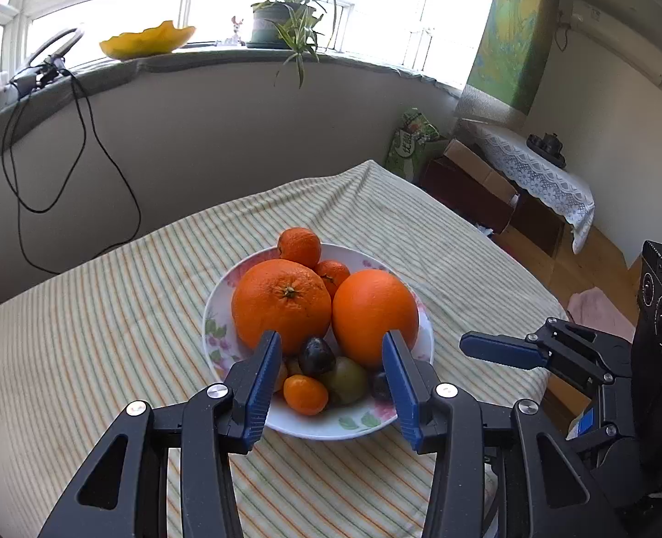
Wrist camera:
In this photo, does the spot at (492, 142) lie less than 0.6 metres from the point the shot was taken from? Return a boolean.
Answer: false
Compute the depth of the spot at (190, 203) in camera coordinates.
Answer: 51.3 centimetres.
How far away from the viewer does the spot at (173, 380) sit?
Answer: That's 18.1 centimetres.
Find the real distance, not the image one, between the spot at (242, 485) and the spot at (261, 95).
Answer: Roughly 58.3 centimetres.
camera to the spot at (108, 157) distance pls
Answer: Around 32.8 centimetres.
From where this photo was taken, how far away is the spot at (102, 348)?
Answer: 17.7 centimetres, roughly.
